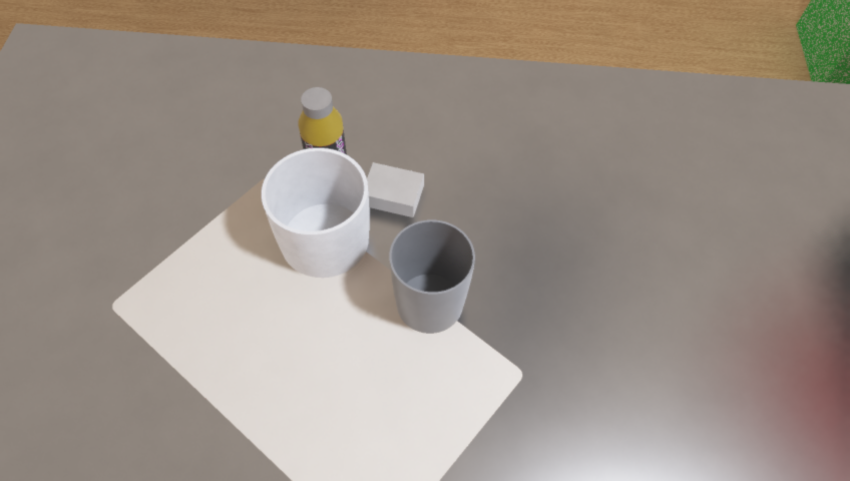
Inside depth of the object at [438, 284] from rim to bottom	0.091 m
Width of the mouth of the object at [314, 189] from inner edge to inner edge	0.093 m
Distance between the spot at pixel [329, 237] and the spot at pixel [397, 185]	0.131 m
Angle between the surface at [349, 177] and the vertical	1 deg
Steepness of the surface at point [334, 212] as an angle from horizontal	0 deg
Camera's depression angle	59 deg
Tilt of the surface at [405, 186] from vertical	90 deg
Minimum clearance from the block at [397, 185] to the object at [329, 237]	0.009 m
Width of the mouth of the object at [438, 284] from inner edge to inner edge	0.072 m
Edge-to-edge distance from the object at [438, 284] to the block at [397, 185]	0.068 m
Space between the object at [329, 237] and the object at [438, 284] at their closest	0.045 m
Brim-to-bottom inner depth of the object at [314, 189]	0.087 m
